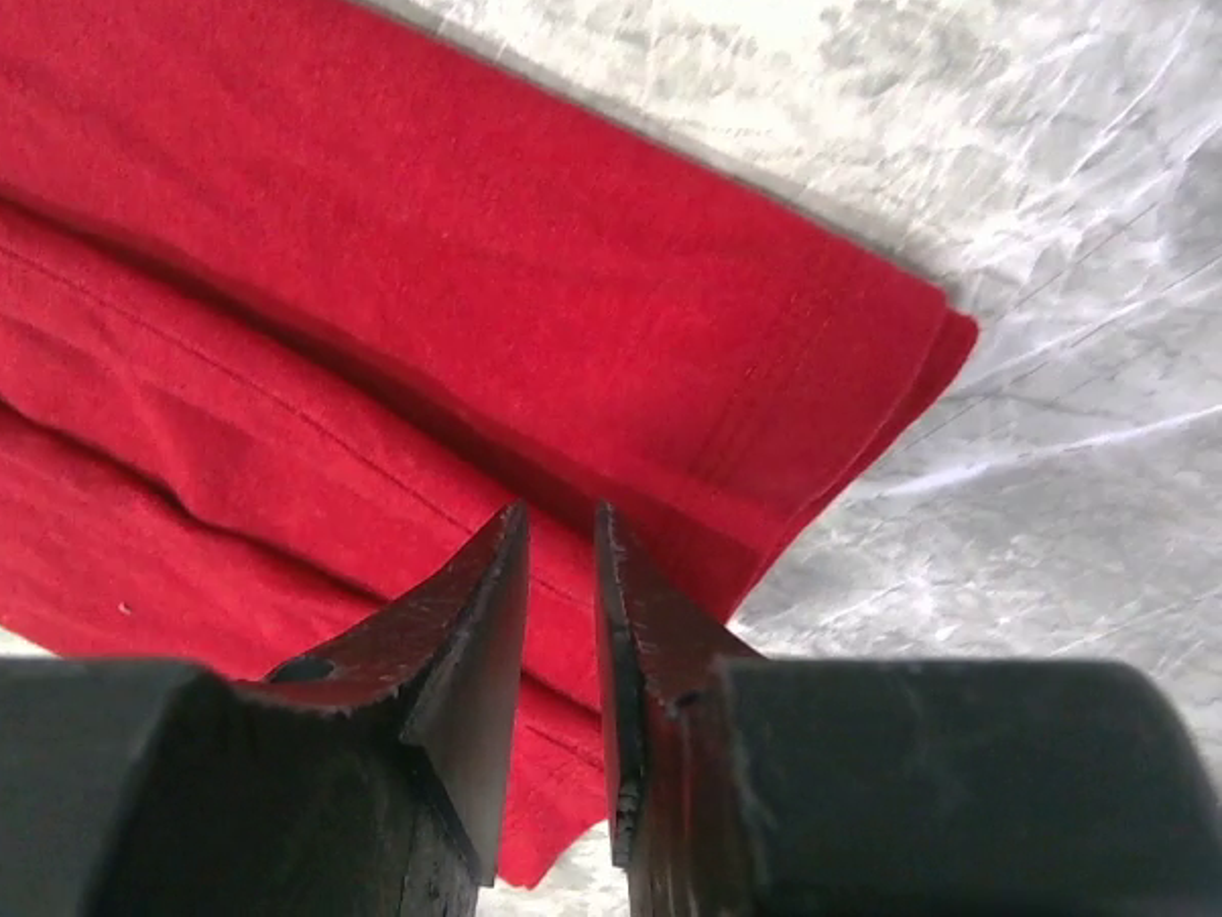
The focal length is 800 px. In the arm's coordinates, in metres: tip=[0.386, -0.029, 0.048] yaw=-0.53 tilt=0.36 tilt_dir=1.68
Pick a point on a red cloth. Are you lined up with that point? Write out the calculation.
Red cloth: pixel (289, 287)
Going straight down, the gripper lands at: (591, 442)
Offset right in the picture: about -0.067 m
Offset up in the picture: about 0.028 m
Picture right, in the arm's axes = (cos(yaw), sin(yaw)) = (cos(-0.53), sin(-0.53)) = (0.863, -0.506)
Picture up, in the arm's axes = (-sin(yaw), cos(yaw)) = (0.506, 0.863)
Move = offset right * picture right + offset up * picture up = -0.067 * (0.863, -0.506) + 0.028 * (0.506, 0.863) = (-0.044, 0.058) m
Target = tip + move = (0.386, -0.029) + (-0.044, 0.058) = (0.342, 0.029) m
Length of the move = sqrt((-0.044)^2 + 0.058^2) = 0.073 m
Lined up (within 0.02 m)? 0.073 >= 0.02, so no
